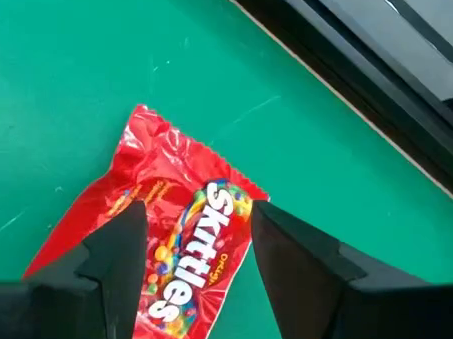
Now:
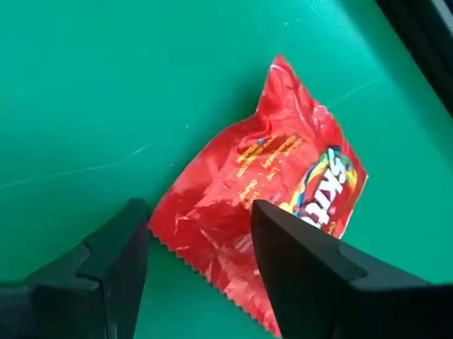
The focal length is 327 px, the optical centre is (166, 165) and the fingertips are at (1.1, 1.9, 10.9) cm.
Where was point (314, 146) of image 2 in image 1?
[188, 186]
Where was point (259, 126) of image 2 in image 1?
[122, 178]
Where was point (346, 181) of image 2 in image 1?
[235, 211]
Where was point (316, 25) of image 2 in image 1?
[190, 61]
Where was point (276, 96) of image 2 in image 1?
[138, 146]
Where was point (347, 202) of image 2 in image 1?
[241, 231]
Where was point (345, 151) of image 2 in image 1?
[234, 180]
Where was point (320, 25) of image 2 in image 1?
[195, 60]
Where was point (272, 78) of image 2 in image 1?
[132, 129]
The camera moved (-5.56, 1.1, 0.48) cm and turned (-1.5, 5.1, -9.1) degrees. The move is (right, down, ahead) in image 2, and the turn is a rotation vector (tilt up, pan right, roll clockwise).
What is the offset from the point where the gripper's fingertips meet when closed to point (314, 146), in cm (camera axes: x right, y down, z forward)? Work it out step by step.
Match in image 1: (188, 186)
Lens distortion: small
Without the rotation = (188, 186) rotated by (1.5, -5.1, 9.1) degrees = (156, 178)
Shift in x = 156 - 314 = -158 px
Pixels from centre = 156 - 166 = -10 px
Depth = (focal length × move right - pixels from centre × move ahead) / shift = (327 × (-5.56) - (-10) × 0.48) / (-158) = (-1818.12 - (-4.8)) / (-158) = -1813.32 / (-158) = 11.5 cm
Right of the camera = (x - centre x) × depth / focal length = (314 - 166) × 11.5 / 327 = 5.2 cm
Down from the camera = (y - centre y) × depth / focal length = (146 - 165) × 11.5 / 327 = -0.7 cm
Offset = (right, down, depth) - fingertips = (5.2, -0.7, 11.5) - (1.1, 1.9, 10.9) = (4.1, -2.6, 0.6) cm
Between the fingers? no
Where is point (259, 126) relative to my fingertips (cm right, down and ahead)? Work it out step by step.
Match in image 1: (122, 178)
Lens distortion: small
Without the rotation = (122, 178) rotated by (1.5, -5.1, 9.1) degrees = (91, 160)
Shift in x = 91 - 259 = -168 px
Pixels from centre = 91 - 166 = -75 px
Depth = (focal length × move right - pixels from centre × move ahead) / shift = (327 × (-5.56) - (-75) × 0.48) / (-168) = (-1818.12 - (-36)) / (-168) = -1782.12 / (-168) = 10.6 cm
Right of the camera = (x - centre x) × depth / focal length = (259 - 166) × 10.6 / 327 = 3.0 cm
Down from the camera = (y - centre y) × depth / focal length = (126 - 165) × 10.6 / 327 = -1.3 cm
Offset = (right, down, depth) - fingertips = (3.0, -1.3, 10.6) - (1.1, 1.9, 10.9) = (1.9, -3.2, -0.3) cm
Between the fingers? no
